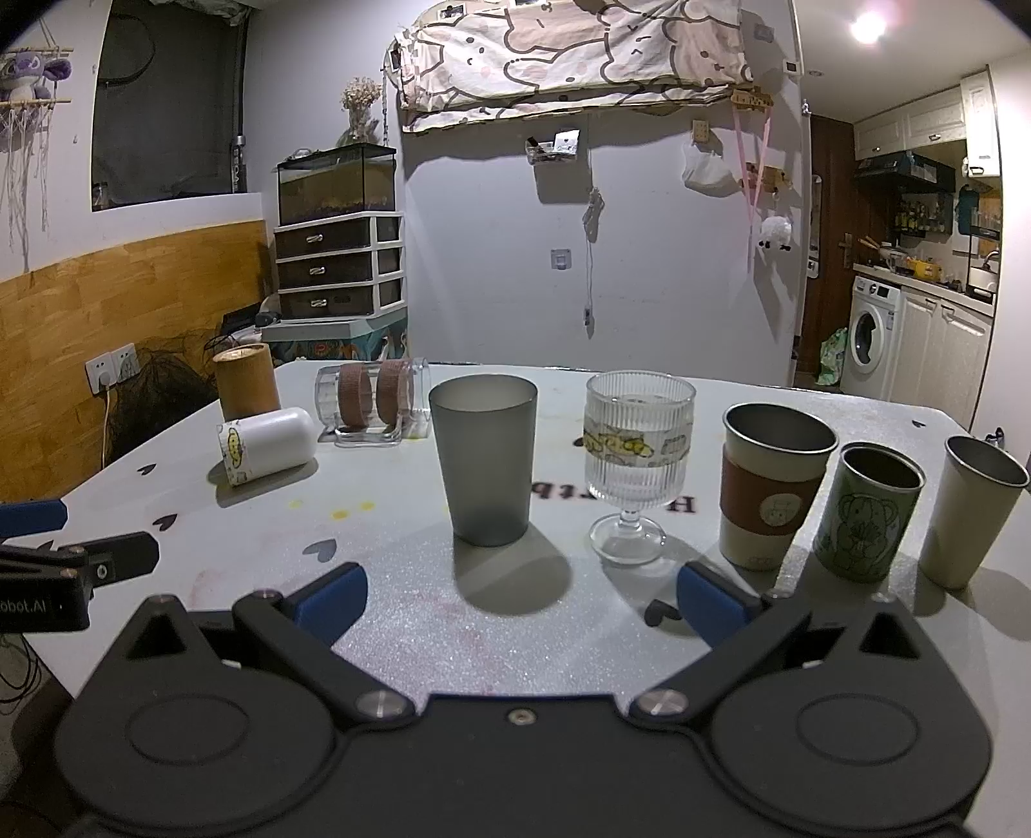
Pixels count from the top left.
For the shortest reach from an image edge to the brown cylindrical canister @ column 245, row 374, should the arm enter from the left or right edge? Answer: left
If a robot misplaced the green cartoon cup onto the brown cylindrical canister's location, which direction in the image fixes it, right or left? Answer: right
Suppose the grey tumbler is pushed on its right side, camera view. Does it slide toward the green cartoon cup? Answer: no
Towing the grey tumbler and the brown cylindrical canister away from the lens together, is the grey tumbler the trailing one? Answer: yes
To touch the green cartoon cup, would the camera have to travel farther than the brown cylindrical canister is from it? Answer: no
